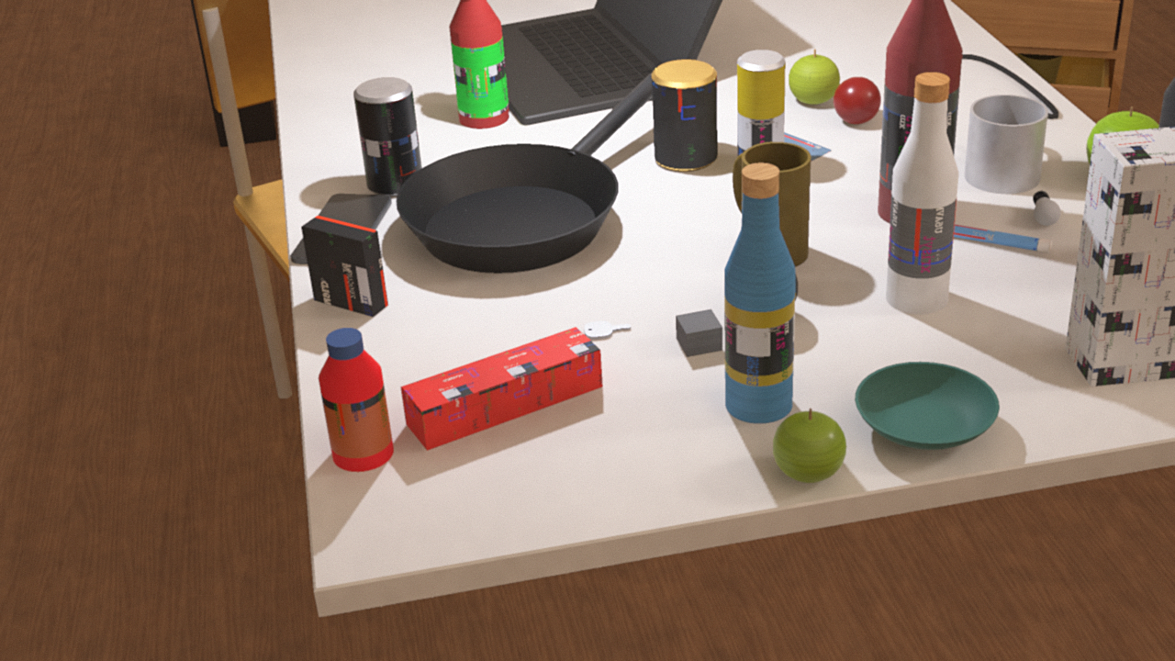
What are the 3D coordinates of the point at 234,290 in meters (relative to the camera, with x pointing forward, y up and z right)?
(3.463, 0.091, -0.801)

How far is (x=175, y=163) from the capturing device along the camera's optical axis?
4044 mm

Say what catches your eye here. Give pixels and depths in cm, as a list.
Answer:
- mug (1005,146): 163.7 cm
- block (699,332): 141.9 cm

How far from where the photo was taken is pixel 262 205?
2.804m

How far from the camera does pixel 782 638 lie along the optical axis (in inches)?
95.89

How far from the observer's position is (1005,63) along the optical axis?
1.964 m

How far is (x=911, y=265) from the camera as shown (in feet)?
4.742

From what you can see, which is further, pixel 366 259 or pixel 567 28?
pixel 567 28

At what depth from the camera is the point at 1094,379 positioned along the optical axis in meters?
1.350

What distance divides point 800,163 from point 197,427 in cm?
180.5

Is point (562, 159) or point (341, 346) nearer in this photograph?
point (341, 346)

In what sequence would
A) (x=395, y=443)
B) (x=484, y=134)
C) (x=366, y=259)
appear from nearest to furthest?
(x=395, y=443) < (x=366, y=259) < (x=484, y=134)

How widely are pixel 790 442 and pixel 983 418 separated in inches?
7.35

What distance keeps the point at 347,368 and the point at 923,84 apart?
56.8 cm

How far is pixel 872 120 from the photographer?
72.52 inches

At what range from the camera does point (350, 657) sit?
8.044ft

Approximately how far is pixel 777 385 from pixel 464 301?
1.218ft

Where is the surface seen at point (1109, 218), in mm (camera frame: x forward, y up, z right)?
(1276, 94, 437)
